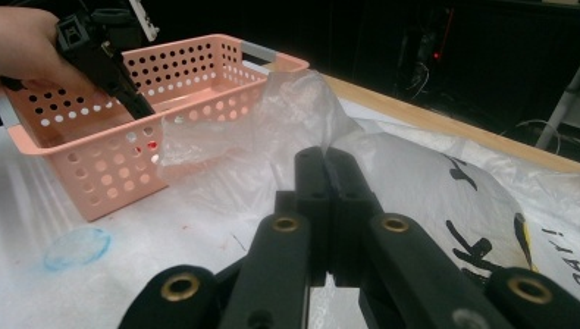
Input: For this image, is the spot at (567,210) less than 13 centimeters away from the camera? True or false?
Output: false
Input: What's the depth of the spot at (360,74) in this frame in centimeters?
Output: 159.3 centimeters
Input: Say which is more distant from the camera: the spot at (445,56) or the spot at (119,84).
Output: the spot at (445,56)
